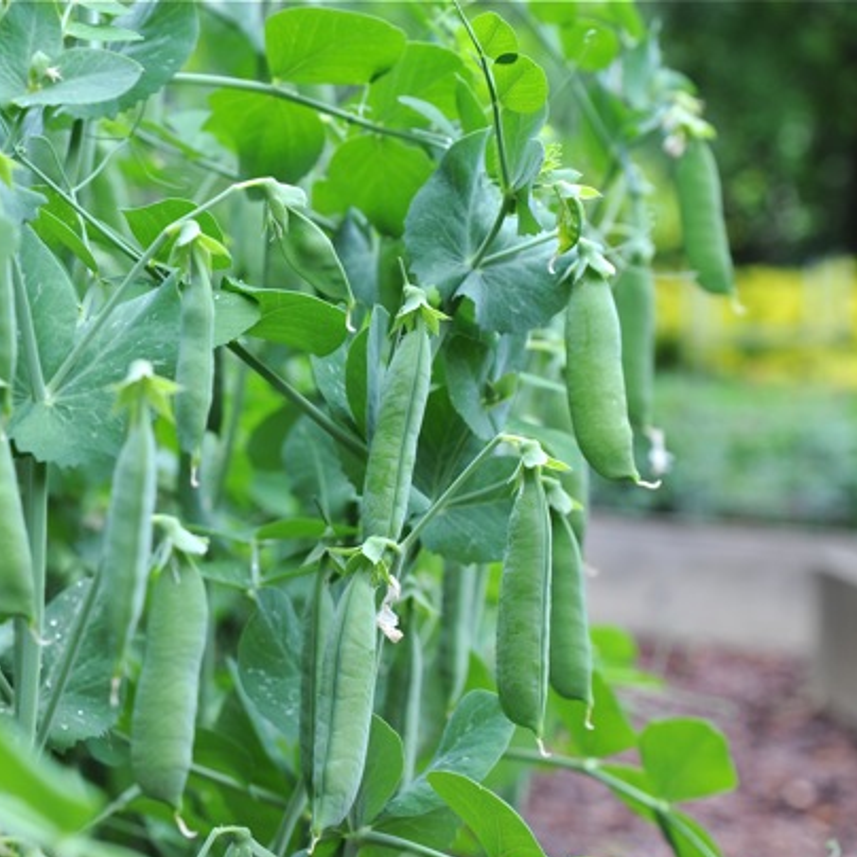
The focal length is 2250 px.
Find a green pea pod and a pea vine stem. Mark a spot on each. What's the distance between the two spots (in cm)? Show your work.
Green pea pod: pixel (344, 703), depth ≈ 62.0 cm
Pea vine stem: pixel (306, 105), depth ≈ 73.9 cm
Gap across the image ≈ 18.5 cm
Depth gap = 73.9 − 62.0 = 11.9 cm
Distance = √(gap across the image² + depth gap²) = √(18.5² + 11.9²) = 22.0 cm
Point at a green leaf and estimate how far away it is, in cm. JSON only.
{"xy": [461, 238], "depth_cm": 68.6}
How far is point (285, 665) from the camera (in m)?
0.722
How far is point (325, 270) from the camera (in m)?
0.696
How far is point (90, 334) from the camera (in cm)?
62.1
